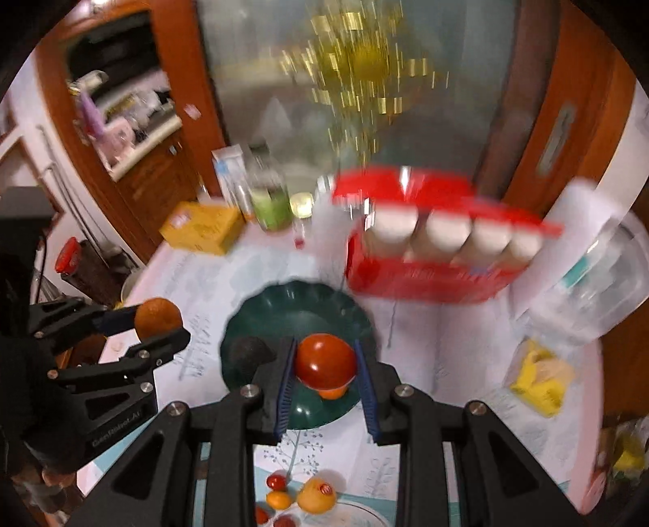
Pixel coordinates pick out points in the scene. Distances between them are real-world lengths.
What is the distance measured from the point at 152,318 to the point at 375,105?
41.8 centimetres

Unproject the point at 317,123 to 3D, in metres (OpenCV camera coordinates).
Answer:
(-0.015, -0.294, 0.403)

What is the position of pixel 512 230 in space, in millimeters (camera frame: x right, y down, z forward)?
(241, -62, 247)

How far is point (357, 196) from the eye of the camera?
0.250 m

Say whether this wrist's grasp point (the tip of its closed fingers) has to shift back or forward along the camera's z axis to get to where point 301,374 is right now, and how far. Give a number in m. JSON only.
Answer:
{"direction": "back", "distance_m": 0.022}

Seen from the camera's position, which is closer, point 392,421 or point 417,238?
point 392,421

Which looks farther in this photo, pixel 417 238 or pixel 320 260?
pixel 320 260

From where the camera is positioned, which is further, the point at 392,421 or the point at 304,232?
the point at 304,232

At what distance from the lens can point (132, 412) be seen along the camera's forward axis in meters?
0.073

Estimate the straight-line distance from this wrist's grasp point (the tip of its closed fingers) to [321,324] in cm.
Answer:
26.3

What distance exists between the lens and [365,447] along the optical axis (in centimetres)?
29.0

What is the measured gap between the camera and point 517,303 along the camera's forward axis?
0.357m

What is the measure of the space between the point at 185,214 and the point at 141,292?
0.670 feet

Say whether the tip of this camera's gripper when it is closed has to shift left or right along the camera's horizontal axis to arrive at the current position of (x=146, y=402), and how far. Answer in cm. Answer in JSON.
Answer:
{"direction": "left", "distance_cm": 8.5}

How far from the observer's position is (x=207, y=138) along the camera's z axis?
43.4cm

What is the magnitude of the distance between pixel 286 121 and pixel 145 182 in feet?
3.501

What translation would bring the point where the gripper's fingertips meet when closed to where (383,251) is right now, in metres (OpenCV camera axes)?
(0.066, -0.068, 0.152)

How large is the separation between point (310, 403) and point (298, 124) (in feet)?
1.586

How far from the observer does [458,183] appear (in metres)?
0.232

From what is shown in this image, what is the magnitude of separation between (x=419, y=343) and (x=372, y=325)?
8.3 centimetres

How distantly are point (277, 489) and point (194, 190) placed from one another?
1.652 metres

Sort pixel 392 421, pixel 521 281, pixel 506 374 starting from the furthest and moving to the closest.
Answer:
pixel 521 281, pixel 506 374, pixel 392 421

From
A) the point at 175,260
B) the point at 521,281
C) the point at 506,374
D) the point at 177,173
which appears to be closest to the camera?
the point at 506,374

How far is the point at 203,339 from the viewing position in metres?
0.384

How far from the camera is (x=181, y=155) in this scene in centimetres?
117.8

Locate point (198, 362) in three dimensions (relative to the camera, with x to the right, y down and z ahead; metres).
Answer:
(-0.213, 0.140, 0.360)

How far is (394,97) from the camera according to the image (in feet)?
1.011
